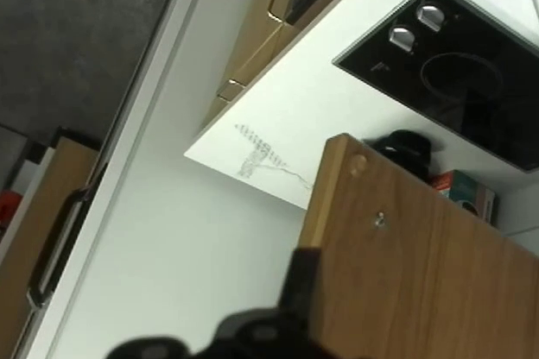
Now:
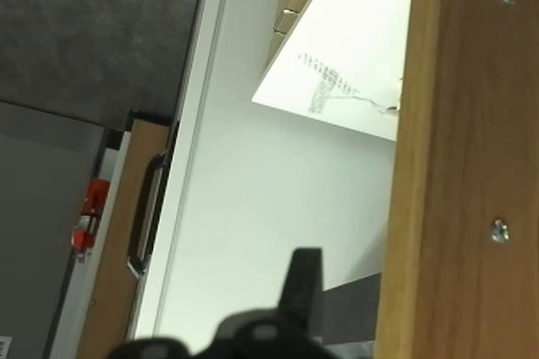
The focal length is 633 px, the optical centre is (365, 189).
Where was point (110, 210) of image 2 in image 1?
[16, 226]
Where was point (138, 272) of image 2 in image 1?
[36, 304]
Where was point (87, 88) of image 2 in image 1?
[18, 98]
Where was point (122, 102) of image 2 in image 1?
[52, 117]
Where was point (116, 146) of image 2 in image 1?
[36, 160]
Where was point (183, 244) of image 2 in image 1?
[89, 285]
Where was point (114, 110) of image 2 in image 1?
[42, 123]
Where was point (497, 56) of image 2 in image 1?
[362, 268]
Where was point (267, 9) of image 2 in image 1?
[214, 69]
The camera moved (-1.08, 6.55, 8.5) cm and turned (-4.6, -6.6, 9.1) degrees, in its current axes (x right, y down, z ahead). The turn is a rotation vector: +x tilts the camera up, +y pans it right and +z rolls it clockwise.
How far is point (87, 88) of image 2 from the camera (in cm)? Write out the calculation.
Same point in image 1: (18, 98)
Lens distortion: small
Without the rotation = (18, 98) rotated by (4.6, 6.6, -9.1) degrees = (91, 100)
Disparity in y = 100 - 88 = 12 px
Pixels from centre = 100 - 189 = -89 px
Depth = (focal length * move down - pixels from centre * move ahead) / disparity = (633 * 6.55 - (-89) * 8.5) / 12 = (4146.15 - (-756.5)) / 12 = 4902.65 / 12 = 408.6 cm
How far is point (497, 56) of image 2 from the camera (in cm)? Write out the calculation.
Same point in image 1: (362, 268)
Lens distortion: small
Without the rotation = (362, 268) rotated by (4.6, 6.6, -9.1) degrees = (443, 211)
Disparity in y = 211 - 56 = 155 px
Pixels from centre = 211 - 189 = 22 px
Depth = (focal length * move down - pixels from centre * move ahead) / disparity = (633 * 6.55 - 22 * 8.5) / 155 = (4146.15 - 187) / 155 = 3959.15 / 155 = 25.5 cm
